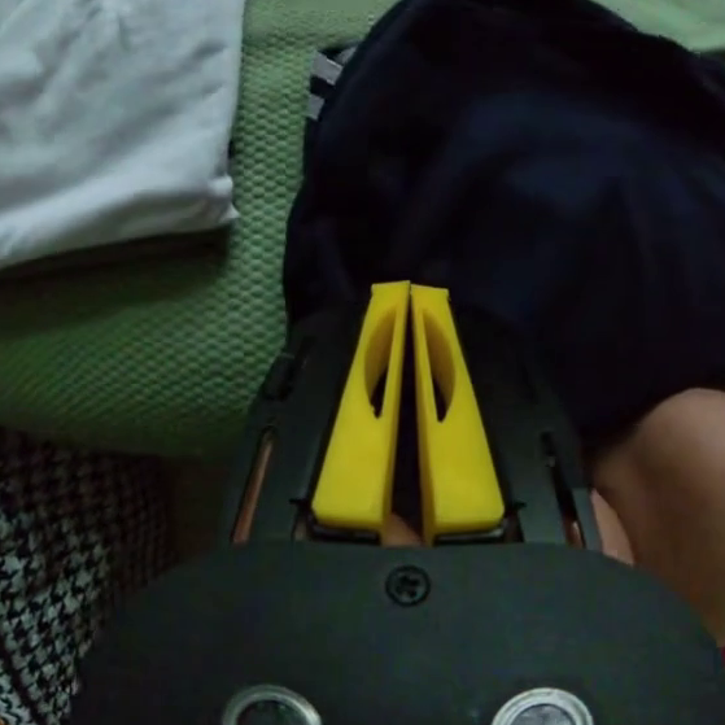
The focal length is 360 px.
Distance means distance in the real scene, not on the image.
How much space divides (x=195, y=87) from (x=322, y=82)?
0.296 feet

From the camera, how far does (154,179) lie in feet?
0.58

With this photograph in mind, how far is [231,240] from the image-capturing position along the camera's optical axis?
222 mm

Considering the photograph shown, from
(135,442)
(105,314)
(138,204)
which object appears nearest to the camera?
(138,204)

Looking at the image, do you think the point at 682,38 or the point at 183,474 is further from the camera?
the point at 183,474

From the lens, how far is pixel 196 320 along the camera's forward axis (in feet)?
0.74

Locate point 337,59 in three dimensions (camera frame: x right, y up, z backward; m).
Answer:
(-0.026, 0.218, -0.208)

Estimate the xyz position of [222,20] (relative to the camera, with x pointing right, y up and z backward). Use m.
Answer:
(-0.107, 0.224, -0.169)

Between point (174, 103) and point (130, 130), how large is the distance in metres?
0.03

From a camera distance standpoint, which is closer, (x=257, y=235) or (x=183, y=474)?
(x=257, y=235)

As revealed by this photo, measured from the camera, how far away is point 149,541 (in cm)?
63.0

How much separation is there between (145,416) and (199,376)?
6.0cm

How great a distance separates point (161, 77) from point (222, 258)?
131 millimetres

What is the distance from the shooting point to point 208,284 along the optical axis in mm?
223

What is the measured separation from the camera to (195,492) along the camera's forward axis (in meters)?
0.72

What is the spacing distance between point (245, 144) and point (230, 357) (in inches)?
5.65

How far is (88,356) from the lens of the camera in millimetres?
225

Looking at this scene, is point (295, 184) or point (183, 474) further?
point (183, 474)

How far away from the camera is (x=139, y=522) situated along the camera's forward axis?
59.3 cm

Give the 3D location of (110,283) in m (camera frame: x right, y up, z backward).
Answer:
(-0.175, 0.048, -0.217)

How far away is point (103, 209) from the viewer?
0.18 meters

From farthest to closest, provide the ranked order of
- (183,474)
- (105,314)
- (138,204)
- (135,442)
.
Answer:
(183,474) → (135,442) → (105,314) → (138,204)
